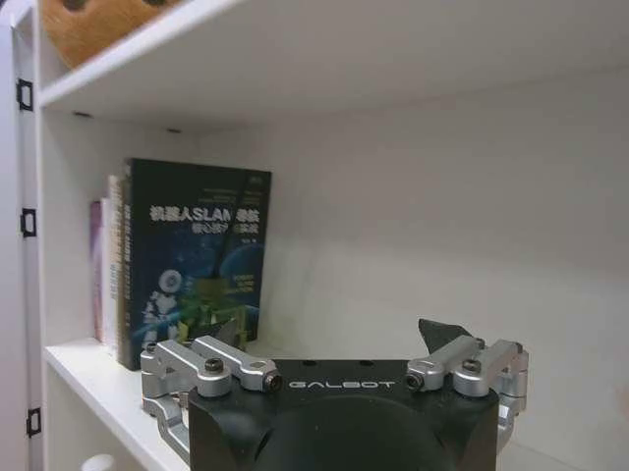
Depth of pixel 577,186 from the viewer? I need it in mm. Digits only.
307
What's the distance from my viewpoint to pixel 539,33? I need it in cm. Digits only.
23.5
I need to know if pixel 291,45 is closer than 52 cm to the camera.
yes
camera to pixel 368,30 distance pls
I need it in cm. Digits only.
24.3
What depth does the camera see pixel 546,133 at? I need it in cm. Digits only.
32.0
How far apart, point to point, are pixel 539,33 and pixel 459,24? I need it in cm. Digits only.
5.2
